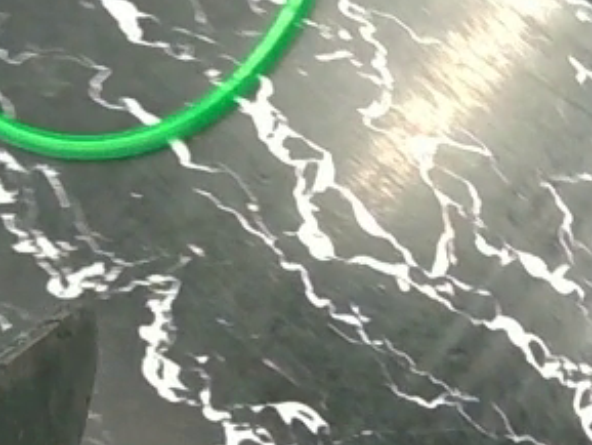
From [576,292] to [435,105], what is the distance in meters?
0.12

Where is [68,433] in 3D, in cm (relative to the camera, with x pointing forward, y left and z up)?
(14.1, 3.5, -3.3)

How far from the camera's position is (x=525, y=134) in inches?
17.31

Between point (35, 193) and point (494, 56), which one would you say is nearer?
point (494, 56)

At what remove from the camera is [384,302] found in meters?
0.45

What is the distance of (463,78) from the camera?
448 millimetres

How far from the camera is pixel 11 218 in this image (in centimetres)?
49.3

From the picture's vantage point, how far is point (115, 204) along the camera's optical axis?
0.48 m

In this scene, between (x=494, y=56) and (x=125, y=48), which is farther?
(x=125, y=48)

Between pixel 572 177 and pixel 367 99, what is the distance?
0.365ft

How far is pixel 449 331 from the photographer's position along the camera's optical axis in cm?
44.1

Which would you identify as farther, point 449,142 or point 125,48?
point 125,48

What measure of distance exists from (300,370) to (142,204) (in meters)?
0.12

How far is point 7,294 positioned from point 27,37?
14.0 cm

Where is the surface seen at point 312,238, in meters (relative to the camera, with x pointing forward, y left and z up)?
(0.458, -0.010, -0.009)

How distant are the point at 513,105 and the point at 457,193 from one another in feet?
0.17

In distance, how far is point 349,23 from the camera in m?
0.46

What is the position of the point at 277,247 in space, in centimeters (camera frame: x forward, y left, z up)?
(46.2, 0.8, -1.3)

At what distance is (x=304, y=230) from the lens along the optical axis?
0.46 m

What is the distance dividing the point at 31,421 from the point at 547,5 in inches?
15.07

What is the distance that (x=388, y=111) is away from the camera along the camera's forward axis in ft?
1.49
